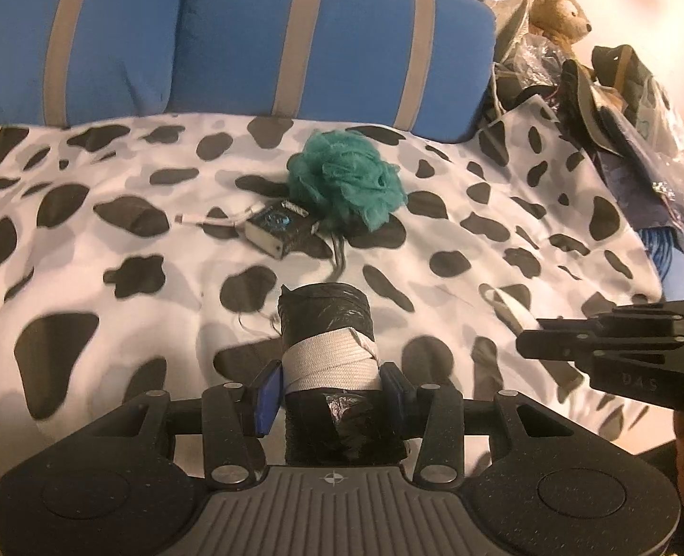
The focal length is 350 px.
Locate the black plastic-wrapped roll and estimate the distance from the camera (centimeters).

(327, 323), 14 centimeters

